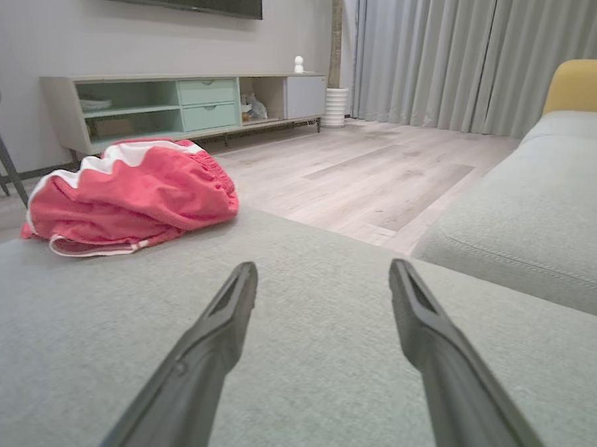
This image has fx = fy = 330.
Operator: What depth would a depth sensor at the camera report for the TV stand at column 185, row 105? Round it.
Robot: The distance between the camera and the TV stand at column 185, row 105 comes out to 205 centimeters.
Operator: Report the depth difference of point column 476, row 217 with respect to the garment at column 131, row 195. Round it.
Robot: The additional distance from the camera to point column 476, row 217, beyond the garment at column 131, row 195, is 15 centimeters.
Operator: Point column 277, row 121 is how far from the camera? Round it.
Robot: In this image, the depth of point column 277, row 121 is roughly 265 centimeters.
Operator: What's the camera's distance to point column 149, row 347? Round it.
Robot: The distance between the lens and point column 149, row 347 is 22 centimeters.
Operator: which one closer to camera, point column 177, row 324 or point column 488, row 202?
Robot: From the camera's viewpoint, the closer of point column 177, row 324 and point column 488, row 202 is point column 177, row 324.
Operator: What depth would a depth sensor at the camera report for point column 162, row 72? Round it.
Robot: Point column 162, row 72 is at a depth of 222 centimeters.
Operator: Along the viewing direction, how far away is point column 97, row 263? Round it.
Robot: In camera coordinates, point column 97, row 263 has a depth of 33 centimeters.
